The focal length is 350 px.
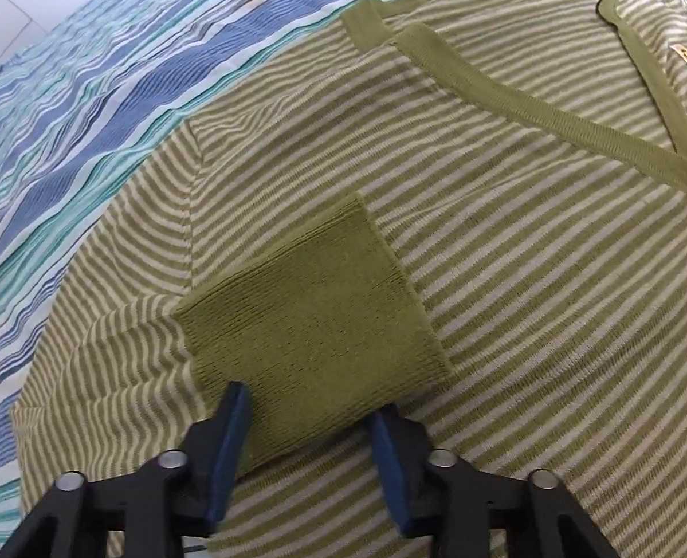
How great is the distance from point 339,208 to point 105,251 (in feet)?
0.46

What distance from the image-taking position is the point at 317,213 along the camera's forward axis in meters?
0.14

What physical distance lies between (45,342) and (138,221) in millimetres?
107

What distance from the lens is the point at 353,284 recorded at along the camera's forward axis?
0.389 feet

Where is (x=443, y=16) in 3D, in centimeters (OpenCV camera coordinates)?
(5.9, -14.4, 15.0)

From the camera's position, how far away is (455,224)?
0.395ft

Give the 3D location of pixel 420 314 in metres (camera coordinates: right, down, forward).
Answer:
(0.024, 0.011, 0.109)

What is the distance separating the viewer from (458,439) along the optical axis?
94 millimetres

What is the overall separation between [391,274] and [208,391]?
0.258ft

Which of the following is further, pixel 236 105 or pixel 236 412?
pixel 236 105

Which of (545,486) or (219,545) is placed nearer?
(545,486)

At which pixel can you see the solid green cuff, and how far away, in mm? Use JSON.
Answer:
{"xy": [308, 317], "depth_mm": 118}

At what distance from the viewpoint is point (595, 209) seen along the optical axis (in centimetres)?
10.5

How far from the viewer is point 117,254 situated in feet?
0.54

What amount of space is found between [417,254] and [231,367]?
3.03 inches

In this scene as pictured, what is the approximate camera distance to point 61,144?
0.840ft

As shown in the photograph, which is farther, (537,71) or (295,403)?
(537,71)

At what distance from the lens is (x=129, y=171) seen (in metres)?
0.20
